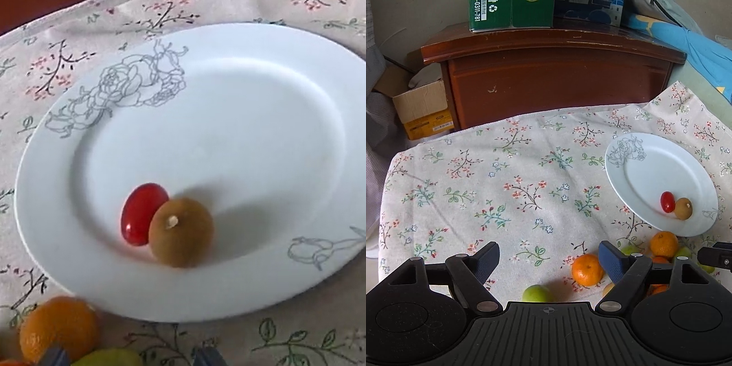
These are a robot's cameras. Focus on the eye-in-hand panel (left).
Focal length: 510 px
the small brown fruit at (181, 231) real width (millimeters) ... 27
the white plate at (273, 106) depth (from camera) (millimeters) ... 262
